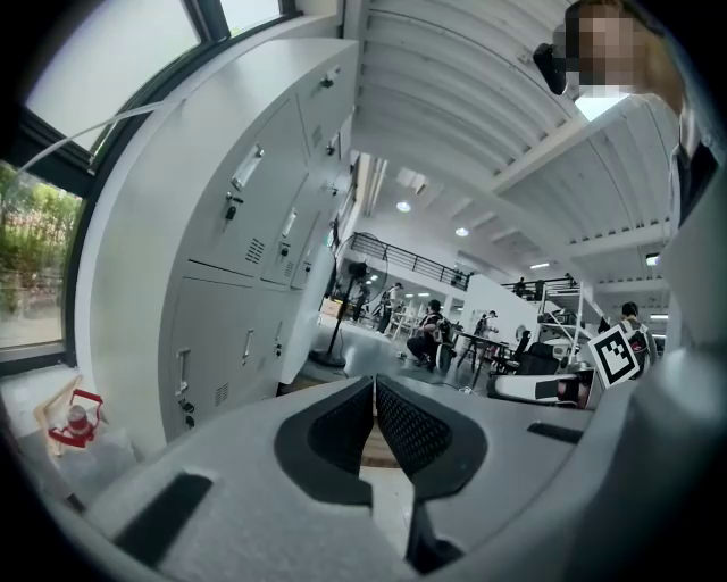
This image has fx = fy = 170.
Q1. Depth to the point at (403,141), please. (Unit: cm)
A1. 154.9 cm

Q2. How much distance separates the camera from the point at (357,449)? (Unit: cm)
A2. 7.8 cm

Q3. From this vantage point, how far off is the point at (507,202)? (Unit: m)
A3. 1.713 m

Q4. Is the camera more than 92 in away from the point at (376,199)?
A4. yep

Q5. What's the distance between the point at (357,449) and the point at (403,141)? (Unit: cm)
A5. 234.4 cm

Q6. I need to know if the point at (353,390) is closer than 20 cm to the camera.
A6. yep

